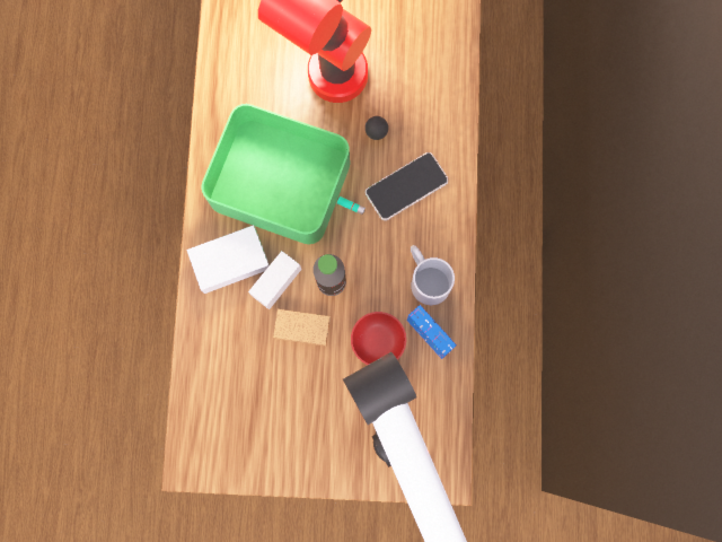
(1) Is the bottle near x=329, y=274 nearer to the point the photo was taken from than pixel x=137, y=19?
Solution: Yes
(2) what is distance of the box near x=301, y=328 to the camera
A rough figure will do. Answer in a sentence.
Solution: Its depth is about 152 centimeters.
(3) Please verify whether the lens is less than 400 centimeters from pixel x=273, y=202.
Solution: Yes
(4) Range to pixel x=307, y=40? A rough figure will do. Tell me briefly.
Solution: 124 centimeters or so.
(5) From this vantage point, how far off is the ball near x=376, y=128? A rough figure will do. Tell me briefly.
Solution: 157 centimeters from the camera.
(6) What's the distance to pixel x=360, y=391 from the camera position? A rough figure will do. Tell me briefly.
Solution: Approximately 90 centimeters.
(7) Estimate depth: pixel x=496, y=182. A rough figure will do. Tell me briefly.
Solution: Maybe 251 centimeters.
(8) What's the range from the camera to pixel x=446, y=408? A rough figure will do. Tell me briefly.
Solution: Maybe 152 centimeters.
